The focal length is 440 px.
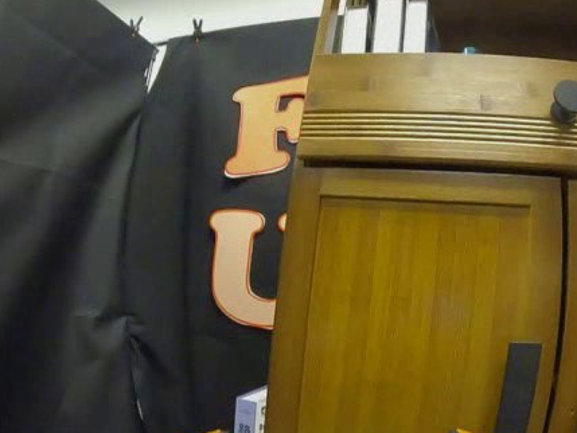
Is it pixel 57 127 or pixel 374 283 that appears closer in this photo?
pixel 374 283

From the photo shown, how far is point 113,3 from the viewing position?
6.414 ft

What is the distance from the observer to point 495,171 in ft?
1.292

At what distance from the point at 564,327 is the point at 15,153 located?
105.5 centimetres

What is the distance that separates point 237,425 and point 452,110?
0.604 metres

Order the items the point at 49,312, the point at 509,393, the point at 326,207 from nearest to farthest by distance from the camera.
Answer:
1. the point at 509,393
2. the point at 326,207
3. the point at 49,312

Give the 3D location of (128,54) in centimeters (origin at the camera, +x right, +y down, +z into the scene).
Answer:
(-50.0, -55.5, 116.6)

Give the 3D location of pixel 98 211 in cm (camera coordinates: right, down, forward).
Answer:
(-48.6, -1.5, 102.4)

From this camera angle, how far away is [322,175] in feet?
1.451

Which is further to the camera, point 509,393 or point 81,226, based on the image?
point 81,226

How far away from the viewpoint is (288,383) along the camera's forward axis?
1.327 feet

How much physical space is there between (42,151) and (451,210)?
91.6 cm

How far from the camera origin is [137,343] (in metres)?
1.026

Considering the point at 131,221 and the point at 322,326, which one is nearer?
the point at 322,326

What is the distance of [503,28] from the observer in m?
0.842

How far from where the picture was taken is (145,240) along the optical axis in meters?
1.079

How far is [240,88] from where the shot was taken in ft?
3.715

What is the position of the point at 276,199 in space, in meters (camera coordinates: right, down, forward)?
(-0.029, -0.045, 1.010)

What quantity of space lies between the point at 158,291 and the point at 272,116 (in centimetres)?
58.5

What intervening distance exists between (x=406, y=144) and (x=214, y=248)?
0.721m

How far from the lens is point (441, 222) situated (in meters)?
0.395

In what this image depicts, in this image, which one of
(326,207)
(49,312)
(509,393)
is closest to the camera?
(509,393)

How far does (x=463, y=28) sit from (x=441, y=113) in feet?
2.189
